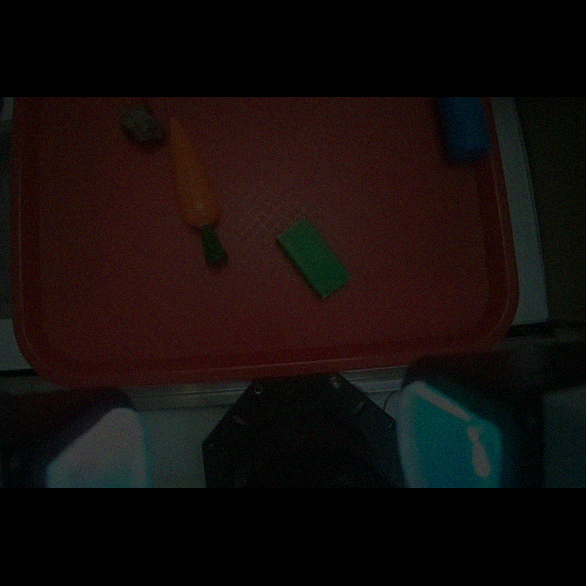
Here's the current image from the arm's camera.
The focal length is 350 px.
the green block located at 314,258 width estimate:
3.2 cm
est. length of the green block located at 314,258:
6.3 cm
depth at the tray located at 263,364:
26.8 cm
